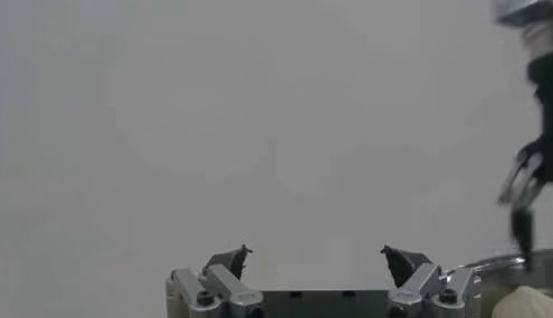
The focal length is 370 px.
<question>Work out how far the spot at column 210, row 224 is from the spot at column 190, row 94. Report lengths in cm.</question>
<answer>Approximately 21.8 cm</answer>
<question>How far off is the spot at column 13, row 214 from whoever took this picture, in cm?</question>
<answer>Approximately 60.6 cm</answer>
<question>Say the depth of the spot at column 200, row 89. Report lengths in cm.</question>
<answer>Approximately 61.9 cm</answer>
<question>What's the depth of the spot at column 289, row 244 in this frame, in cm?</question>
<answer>Approximately 61.6 cm</answer>
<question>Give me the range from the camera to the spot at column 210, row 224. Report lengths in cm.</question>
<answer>Approximately 61.4 cm</answer>
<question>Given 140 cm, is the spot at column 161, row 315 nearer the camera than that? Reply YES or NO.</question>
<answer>YES</answer>
